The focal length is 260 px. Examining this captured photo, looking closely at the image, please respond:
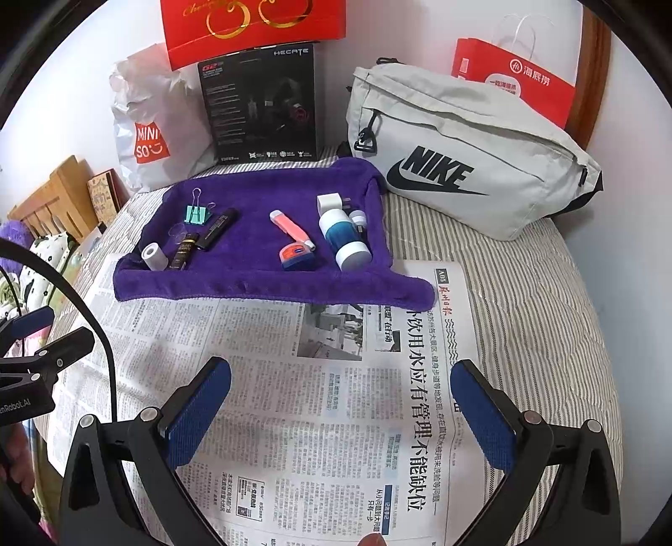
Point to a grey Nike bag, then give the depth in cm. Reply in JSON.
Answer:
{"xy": [461, 156], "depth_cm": 27.5}

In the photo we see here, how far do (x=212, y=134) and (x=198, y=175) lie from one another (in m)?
0.093

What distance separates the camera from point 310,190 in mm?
370

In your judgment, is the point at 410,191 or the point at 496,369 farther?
the point at 410,191

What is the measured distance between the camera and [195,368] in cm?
21.6

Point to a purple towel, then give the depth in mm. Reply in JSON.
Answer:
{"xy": [252, 282], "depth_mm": 244}

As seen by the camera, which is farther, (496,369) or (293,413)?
(496,369)

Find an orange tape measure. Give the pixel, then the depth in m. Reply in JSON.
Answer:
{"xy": [296, 257], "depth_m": 0.268}

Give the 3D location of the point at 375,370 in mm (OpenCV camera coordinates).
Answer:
(30, 76, 222)

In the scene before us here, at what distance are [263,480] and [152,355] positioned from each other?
176mm

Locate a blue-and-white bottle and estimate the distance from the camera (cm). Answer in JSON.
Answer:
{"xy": [344, 240], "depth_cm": 26.6}

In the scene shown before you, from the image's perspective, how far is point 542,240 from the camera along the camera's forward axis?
33.7 centimetres

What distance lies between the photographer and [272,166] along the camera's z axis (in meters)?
0.442

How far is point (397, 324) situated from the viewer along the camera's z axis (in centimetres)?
24.9

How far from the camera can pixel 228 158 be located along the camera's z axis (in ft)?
1.456

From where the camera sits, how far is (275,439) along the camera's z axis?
0.180 meters

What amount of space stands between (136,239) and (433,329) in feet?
1.534

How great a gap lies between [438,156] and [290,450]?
1.194 feet

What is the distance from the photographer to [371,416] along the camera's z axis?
0.194 m

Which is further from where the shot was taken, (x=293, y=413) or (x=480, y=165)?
(x=480, y=165)

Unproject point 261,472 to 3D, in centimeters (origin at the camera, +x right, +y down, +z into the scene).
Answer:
(-6.5, 15.2, 16.2)
